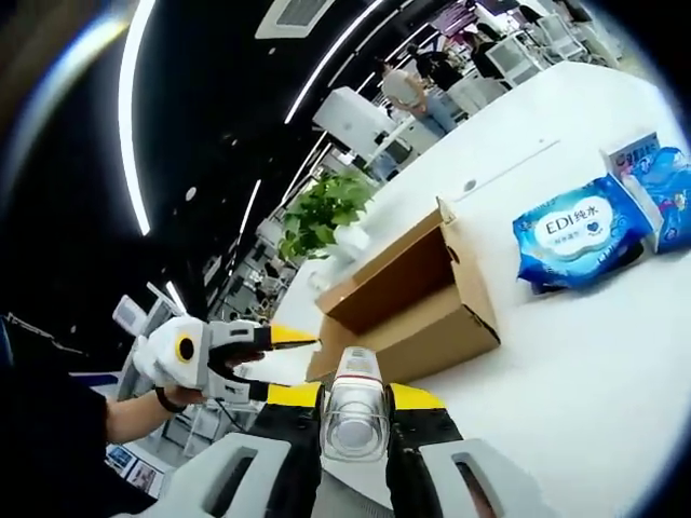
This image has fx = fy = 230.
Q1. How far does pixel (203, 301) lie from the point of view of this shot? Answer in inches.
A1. It's about 200.3 inches away.

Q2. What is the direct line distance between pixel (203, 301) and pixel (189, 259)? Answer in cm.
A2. Just about 183.1 centimetres.

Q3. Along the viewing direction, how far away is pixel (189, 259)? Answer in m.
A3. Maybe 3.716 metres.

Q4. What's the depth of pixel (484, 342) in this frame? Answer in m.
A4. Estimated at 0.209 metres.

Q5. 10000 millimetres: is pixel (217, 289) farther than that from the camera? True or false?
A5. false

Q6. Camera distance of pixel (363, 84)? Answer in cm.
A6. 466.4 centimetres.

